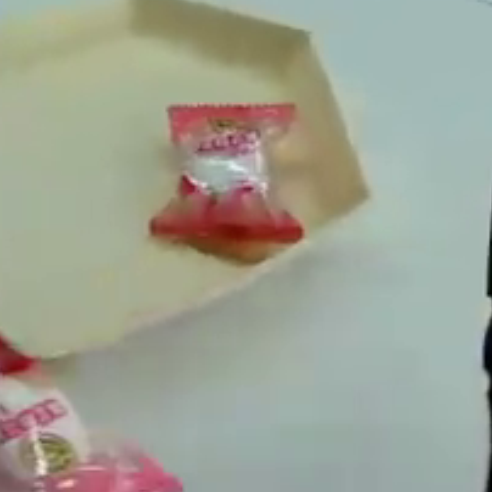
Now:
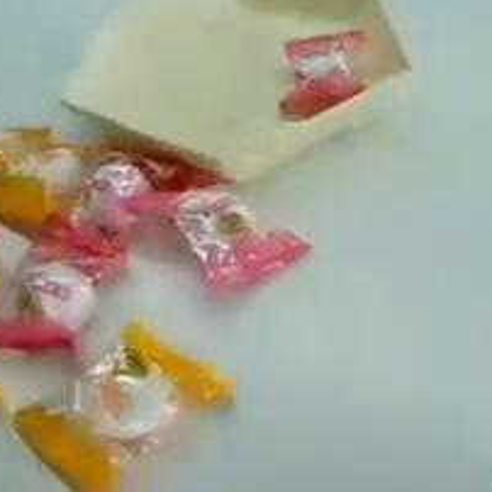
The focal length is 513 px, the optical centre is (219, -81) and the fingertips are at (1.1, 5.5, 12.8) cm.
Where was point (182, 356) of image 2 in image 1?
out of view
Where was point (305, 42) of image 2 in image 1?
[205, 115]
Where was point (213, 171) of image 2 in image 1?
[23, 347]
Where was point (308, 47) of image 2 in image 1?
[207, 128]
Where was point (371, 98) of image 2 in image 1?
[302, 249]
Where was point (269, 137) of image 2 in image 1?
[130, 278]
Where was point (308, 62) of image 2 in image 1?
[208, 160]
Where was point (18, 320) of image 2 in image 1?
out of view
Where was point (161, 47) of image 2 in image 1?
[9, 76]
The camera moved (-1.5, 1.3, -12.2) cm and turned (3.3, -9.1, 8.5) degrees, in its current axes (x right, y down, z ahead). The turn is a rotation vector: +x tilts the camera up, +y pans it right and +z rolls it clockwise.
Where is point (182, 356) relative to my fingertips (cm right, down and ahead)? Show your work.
In image 1: out of view, so can't triangulate
Depth ≈ 13.2 cm
Right of the camera ≈ -1.3 cm
Down from the camera ≈ 15.5 cm
From the fingertips = (right, down, depth) − fingertips = (-1.3, 15.5, 13.2) − (1.1, 5.5, 12.8) = (-2.4, 10.0, 0.4) cm
Between the fingers? no
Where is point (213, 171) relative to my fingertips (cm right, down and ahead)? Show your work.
In image 1: (23, 347)
Lens distortion: too large to triangulate
Depth ≈ 21.7 cm
Right of the camera ≈ -0.3 cm
Down from the camera ≈ 11.7 cm
From the fingertips = (right, down, depth) − fingertips = (-0.3, 11.7, 21.7) − (1.1, 5.5, 12.8) = (-1.4, 6.2, 8.9) cm
Between the fingers? no
